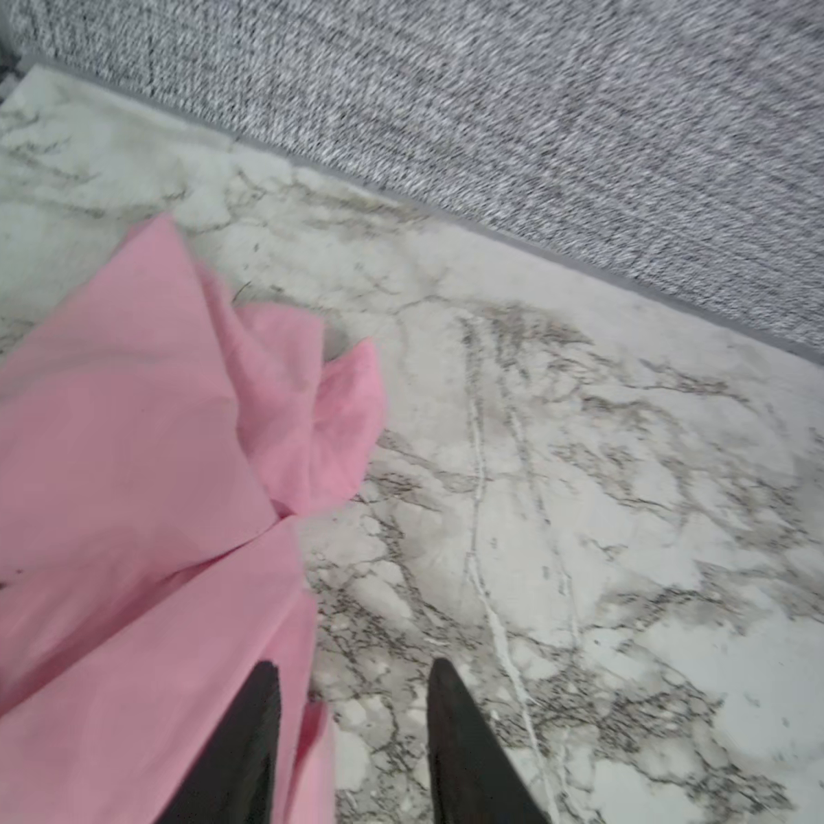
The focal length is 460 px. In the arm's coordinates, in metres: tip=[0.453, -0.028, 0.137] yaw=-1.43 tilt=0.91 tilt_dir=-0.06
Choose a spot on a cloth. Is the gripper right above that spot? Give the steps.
Cloth: at (71, 500)
Spot straight below the gripper: (271, 664)
Error right in the image ≈ -0.077 m
Error up in the image ≈ 0.048 m
Image right, in the arm's axes = (cos(yaw), sin(yaw)) = (cos(-1.43), sin(-1.43)) = (0.140, -0.990)
Image up, in the arm's axes = (-sin(yaw), cos(yaw)) = (0.990, 0.140)
Move = error right × image right + error up × image up = -0.077 × (0.140, -0.990) + 0.048 × (0.990, 0.140) = (0.037, 0.083) m
Goal = tip + move = (0.453, -0.028) + (0.037, 0.083) = (0.490, 0.055) m
Length of the move = √(0.037² + 0.083²) = 0.091 m
Lined up (within 0.02 m)? 0.091 ≥ 0.02, so no
